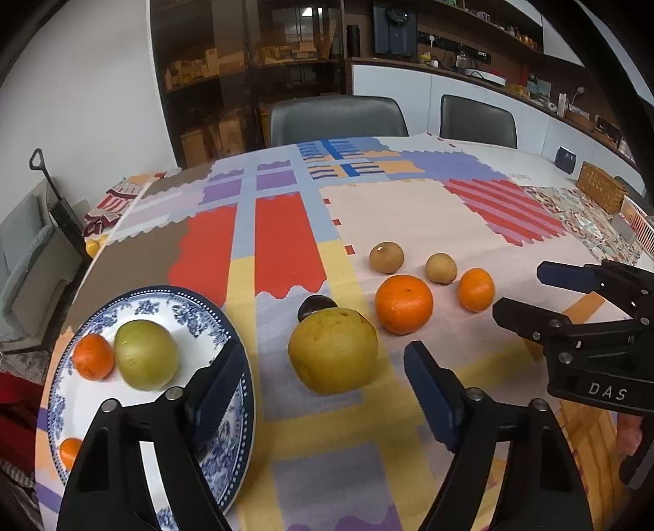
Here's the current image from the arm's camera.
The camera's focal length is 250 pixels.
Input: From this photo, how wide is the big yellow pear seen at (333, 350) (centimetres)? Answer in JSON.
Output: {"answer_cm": 4.8}
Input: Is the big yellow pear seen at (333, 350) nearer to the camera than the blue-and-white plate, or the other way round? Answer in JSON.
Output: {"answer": "big yellow pear"}
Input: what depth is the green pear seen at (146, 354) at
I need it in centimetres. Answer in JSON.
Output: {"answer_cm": 11.6}
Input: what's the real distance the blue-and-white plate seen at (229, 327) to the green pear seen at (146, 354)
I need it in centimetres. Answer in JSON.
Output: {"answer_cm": 6.1}
